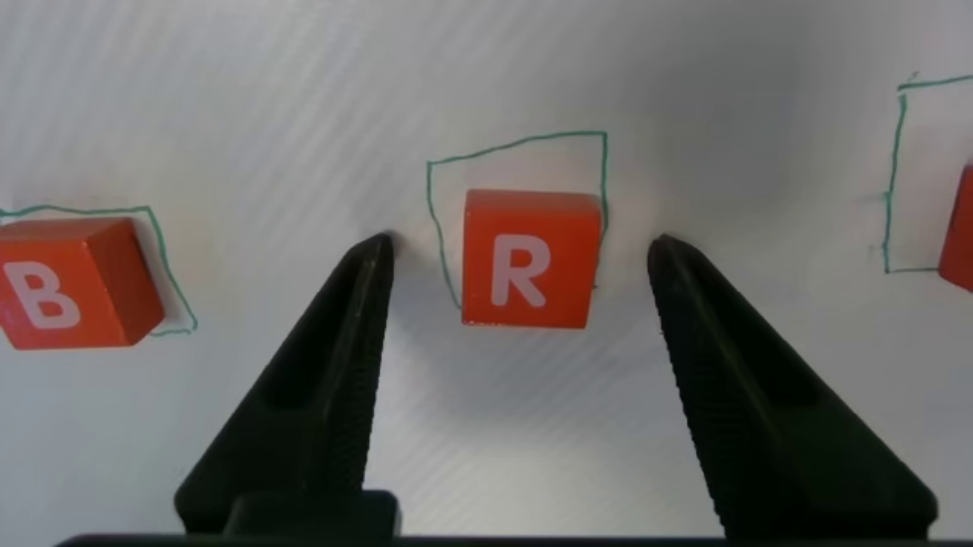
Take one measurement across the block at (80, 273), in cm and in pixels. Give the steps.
True size ≈ 3.1 cm
Opposite edges: (78, 218), (83, 346)
Size in the image = √((83 - 78)² + (346 - 218)²) = 128 px
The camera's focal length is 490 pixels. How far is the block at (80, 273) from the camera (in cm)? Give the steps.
Depth = focal length · true size / size in the image = 490 · 3.1 / 128 = 11.9 cm
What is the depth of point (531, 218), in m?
0.105
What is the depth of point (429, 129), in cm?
11.2
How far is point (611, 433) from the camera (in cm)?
14.9
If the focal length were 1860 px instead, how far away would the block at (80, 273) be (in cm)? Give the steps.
Depth = focal length · true size / size in the image = 1860 · 3.1 / 128 = 45.0 cm
